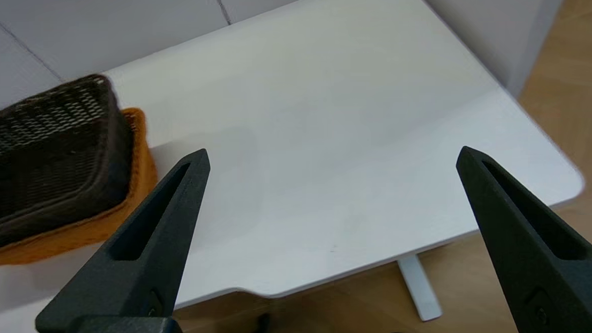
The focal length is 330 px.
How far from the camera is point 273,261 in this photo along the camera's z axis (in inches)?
13.15

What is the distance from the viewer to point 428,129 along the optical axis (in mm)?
412

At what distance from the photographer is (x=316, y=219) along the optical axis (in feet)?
1.18

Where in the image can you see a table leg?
(421,291)

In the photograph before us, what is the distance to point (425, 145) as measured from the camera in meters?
0.40

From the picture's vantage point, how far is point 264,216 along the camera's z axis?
364 millimetres

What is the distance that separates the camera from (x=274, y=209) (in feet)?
1.21

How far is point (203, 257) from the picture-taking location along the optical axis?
0.34 m
